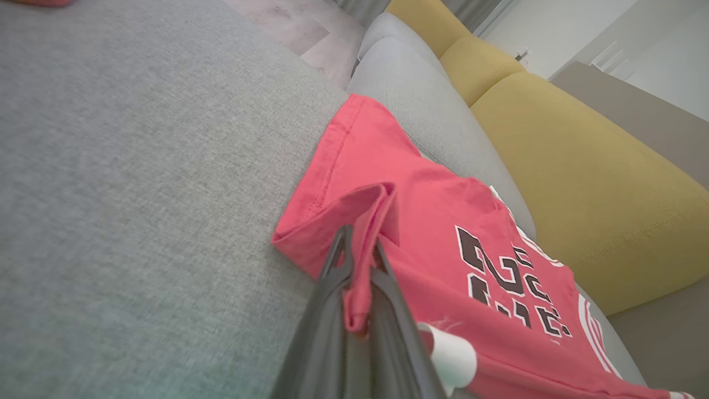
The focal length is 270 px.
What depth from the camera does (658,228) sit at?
569 mm

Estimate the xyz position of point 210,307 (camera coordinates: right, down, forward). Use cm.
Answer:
(-5.2, 3.4, 9.7)

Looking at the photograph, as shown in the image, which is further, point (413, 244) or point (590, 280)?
point (590, 280)

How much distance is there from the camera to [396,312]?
0.068 m

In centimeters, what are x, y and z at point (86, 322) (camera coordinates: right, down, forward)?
(-7.9, 3.2, 7.6)

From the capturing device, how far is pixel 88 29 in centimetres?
13.3

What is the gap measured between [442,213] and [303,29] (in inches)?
72.14

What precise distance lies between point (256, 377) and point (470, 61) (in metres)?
2.181

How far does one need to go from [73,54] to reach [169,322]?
137 millimetres

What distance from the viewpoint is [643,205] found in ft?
1.960

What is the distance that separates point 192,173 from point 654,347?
1.085 metres

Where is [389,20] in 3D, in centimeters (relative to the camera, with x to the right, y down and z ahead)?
(23.3, -133.1, 184.3)

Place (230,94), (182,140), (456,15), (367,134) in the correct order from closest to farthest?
(182,140) → (230,94) → (367,134) → (456,15)

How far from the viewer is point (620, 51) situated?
4.667 ft

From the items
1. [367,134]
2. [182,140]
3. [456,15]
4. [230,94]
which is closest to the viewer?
[182,140]

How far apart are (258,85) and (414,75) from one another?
75.6cm

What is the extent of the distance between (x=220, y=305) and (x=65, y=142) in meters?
0.086

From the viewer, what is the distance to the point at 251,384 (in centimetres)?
9.2

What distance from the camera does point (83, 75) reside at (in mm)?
117

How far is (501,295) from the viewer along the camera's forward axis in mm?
220

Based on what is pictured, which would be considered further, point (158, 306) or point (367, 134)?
point (367, 134)

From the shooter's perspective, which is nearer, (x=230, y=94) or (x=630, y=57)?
(x=230, y=94)

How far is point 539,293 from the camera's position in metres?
0.261
